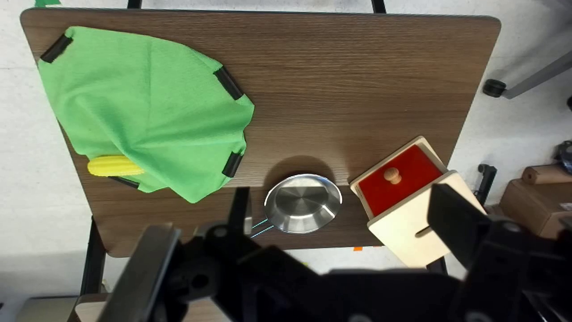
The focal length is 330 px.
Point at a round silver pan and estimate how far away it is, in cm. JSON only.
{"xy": [303, 203], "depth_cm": 59.7}
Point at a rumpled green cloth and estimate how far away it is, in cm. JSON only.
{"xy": [165, 108], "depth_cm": 46.1}
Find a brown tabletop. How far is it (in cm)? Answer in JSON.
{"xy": [358, 85], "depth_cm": 46.9}
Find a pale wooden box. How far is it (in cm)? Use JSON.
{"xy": [413, 208], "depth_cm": 45.9}
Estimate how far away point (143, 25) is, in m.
0.403
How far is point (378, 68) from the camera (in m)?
0.457
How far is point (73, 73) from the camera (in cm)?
42.3
